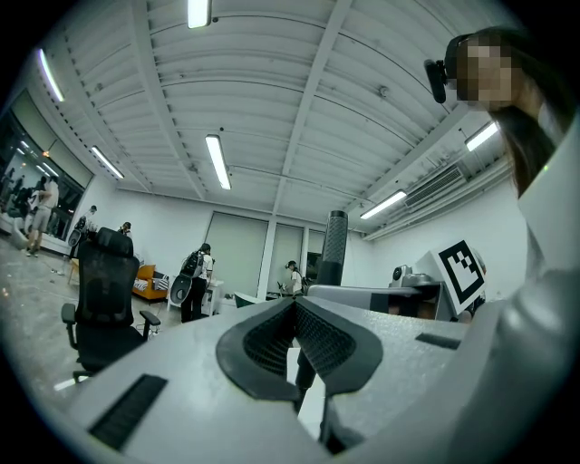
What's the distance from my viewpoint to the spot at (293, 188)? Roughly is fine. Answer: 2.8 m
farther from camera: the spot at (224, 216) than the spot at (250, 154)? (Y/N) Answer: Y
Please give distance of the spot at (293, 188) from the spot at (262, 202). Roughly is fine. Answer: 1.0 m
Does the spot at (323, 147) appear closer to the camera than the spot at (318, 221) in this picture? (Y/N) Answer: Y
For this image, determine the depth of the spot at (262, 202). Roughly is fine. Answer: 3.5 m
